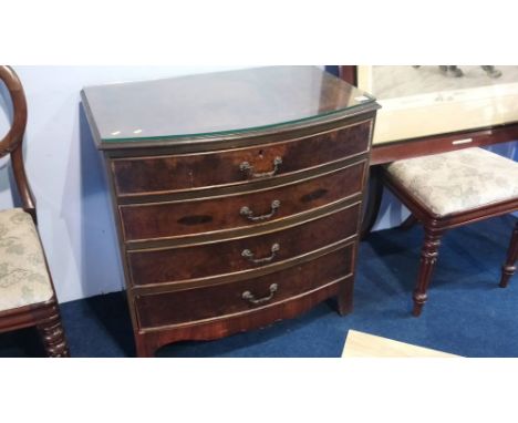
I'm wondering how far the top drawer at pixel [236, 162] is from the second drawer from top at pixel [238, 207]. Measure in m.
0.14
I'm wondering how far the bottom drawer at pixel [241, 292] is from the bow front chest of drawers at pixel [232, 195]. Measure in m.
0.34
Determine the physical width of the bow front chest of drawers at pixel [232, 195]. Measure in m.
0.89
Estimate the actual length of the top drawer at pixel [236, 162]. Measure in m.
0.66
I want to know how far the bow front chest of drawers at pixel [232, 195] is from the camera. Measure in m.
1.95
What would the glass top protector measure tip to tip in m?
0.77
What is the real-world size of the bottom drawer at pixel [241, 292] at its longest in m?
0.64
